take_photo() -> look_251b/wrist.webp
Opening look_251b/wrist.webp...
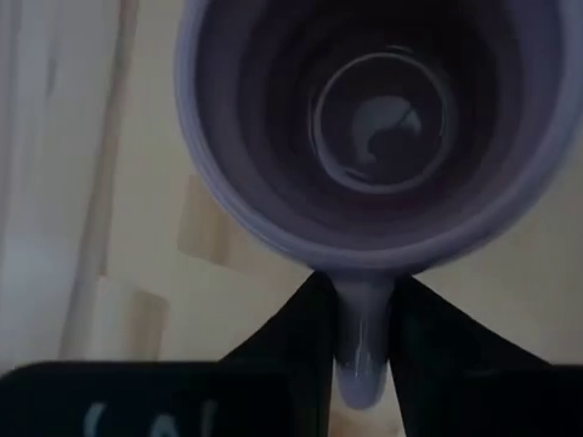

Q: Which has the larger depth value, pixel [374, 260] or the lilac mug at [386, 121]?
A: the lilac mug at [386, 121]
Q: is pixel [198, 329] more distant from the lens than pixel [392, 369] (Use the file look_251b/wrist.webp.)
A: yes
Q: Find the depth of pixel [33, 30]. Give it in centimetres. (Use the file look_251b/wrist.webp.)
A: 22.2 cm
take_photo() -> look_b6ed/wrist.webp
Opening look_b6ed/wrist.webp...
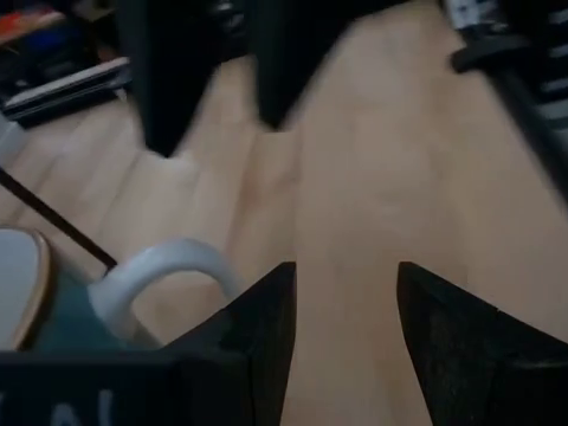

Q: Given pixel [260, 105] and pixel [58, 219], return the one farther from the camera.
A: pixel [58, 219]
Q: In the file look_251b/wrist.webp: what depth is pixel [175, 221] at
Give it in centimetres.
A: 21.4 cm
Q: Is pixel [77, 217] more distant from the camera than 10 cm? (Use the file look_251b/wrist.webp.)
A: yes
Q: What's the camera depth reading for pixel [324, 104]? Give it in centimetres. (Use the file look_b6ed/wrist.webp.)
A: 35.7 cm
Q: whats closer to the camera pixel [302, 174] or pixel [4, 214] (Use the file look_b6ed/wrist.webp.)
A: pixel [302, 174]
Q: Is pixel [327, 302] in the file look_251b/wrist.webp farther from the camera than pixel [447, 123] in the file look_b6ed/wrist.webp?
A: no
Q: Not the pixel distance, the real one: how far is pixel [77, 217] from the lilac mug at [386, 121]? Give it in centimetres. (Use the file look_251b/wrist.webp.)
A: 18.7 cm
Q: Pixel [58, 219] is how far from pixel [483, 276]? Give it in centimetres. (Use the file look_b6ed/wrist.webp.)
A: 24.9 cm
